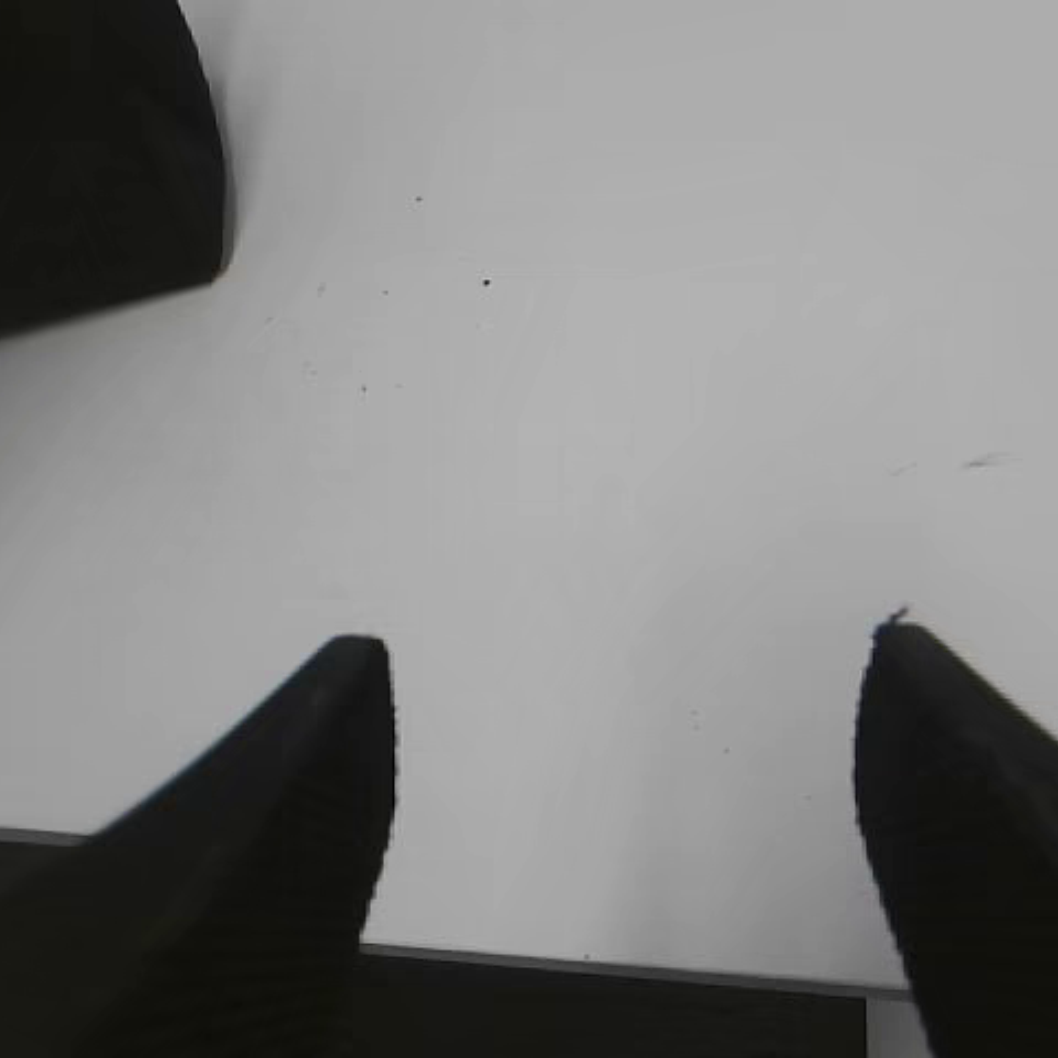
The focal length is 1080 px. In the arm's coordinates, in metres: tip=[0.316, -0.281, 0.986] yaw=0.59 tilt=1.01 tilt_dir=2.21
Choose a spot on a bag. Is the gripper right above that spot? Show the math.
Bag: at (62, 155)
Spot straight below the gripper: (672, 1019)
Error right in the image: about -0.215 m
Error up in the image: about 0.284 m
Image right, in the arm's axes = (cos(yaw), sin(yaw)) = (cos(0.59), sin(0.59)) = (0.831, 0.556)
Image up, in the arm's axes = (-sin(yaw), cos(yaw)) = (-0.556, 0.831)
Move = error right * image right + error up * image up = -0.215 * (0.831, 0.556) + 0.284 * (-0.556, 0.831) = (-0.337, 0.116) m
Target = tip + move = (0.316, -0.281) + (-0.337, 0.116) = (-0.021, -0.165) m
Length of the move = sqrt((-0.337)^2 + 0.116^2) = 0.356 m
Lined up (within 0.02 m)? 0.356 >= 0.02, so no
